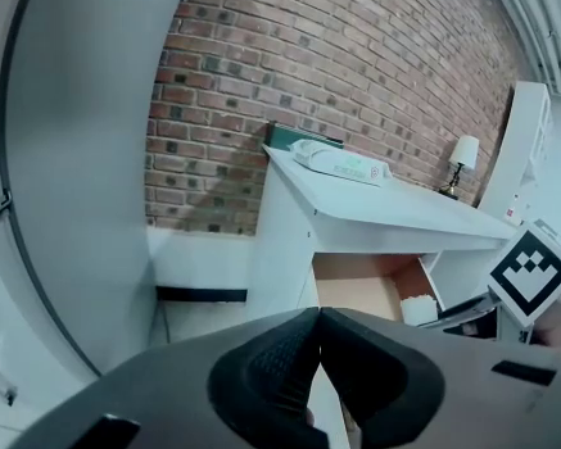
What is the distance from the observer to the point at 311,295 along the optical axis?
288mm

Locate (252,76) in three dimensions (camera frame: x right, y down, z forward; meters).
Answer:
(-0.117, -0.515, 0.584)

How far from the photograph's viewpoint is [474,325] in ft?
0.379

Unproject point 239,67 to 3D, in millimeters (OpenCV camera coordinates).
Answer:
(-163, -536, 561)

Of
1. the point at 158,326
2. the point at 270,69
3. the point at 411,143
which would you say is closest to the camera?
the point at 270,69

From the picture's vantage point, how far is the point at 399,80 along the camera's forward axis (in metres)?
0.654

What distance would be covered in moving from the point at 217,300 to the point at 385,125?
3.802 ft

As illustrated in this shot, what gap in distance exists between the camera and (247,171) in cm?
73.9

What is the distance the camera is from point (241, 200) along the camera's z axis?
0.788 meters

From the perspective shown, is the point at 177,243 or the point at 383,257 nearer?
the point at 383,257

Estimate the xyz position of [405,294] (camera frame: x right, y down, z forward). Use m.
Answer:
(0.304, 0.182, 0.411)

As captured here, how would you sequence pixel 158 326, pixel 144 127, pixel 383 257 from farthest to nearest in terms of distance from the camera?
pixel 158 326 → pixel 144 127 → pixel 383 257

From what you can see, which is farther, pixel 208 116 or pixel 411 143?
pixel 411 143

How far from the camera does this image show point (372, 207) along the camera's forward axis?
0.688 ft

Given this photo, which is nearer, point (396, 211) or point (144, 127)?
point (396, 211)

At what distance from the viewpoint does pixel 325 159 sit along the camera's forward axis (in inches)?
11.88

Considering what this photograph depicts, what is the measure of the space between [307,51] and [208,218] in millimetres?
753

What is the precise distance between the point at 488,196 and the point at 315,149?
1.834 meters

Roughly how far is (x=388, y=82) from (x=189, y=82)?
81.4cm

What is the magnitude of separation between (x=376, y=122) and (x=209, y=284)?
41.80 inches

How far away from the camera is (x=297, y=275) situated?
31.4 centimetres

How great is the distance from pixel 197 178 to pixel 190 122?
0.204 metres

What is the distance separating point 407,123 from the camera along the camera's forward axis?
76.6 centimetres
